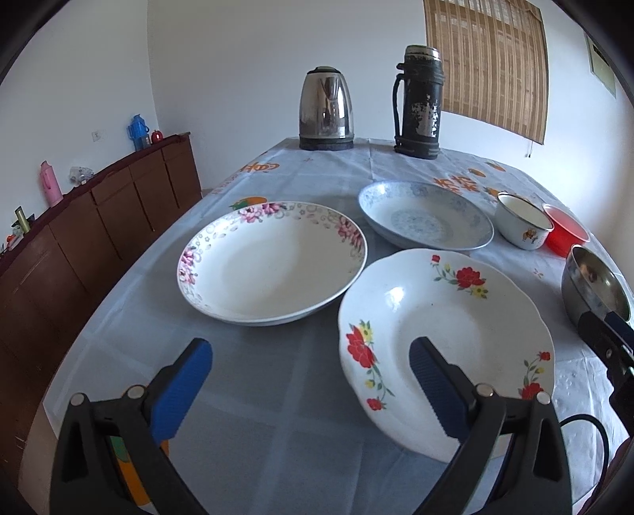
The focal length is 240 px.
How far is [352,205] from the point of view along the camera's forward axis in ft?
1.099

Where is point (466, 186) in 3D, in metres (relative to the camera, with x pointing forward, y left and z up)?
(0.410, -0.330, 0.177)

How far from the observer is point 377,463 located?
0.344 feet

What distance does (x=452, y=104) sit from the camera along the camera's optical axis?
1309 millimetres

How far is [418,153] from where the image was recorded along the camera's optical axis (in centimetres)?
55.4

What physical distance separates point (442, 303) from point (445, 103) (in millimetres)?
1990

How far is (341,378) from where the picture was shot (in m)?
0.151

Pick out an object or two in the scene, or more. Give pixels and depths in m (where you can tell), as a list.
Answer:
- white enamel bowl [522,220]
- dark thermos [417,103]: 0.470 m
- red-flowered plate [443,332]: 0.167 m
- pink-flowered plate [269,261]: 0.243 m
- steel kettle [325,108]: 0.540 m
- steel bowl [594,285]

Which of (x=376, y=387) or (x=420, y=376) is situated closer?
(x=420, y=376)

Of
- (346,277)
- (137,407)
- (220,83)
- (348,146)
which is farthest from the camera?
(220,83)

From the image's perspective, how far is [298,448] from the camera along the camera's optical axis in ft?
0.381

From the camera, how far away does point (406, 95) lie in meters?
0.481

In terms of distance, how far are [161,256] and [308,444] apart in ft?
0.873

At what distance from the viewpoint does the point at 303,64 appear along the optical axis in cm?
136.3

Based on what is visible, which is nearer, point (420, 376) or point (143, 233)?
point (420, 376)

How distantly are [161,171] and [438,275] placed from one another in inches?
89.67

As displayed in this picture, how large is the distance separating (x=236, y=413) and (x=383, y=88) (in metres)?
2.006

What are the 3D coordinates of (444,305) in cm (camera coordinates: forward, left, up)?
(18.5, -11.6, -3.0)
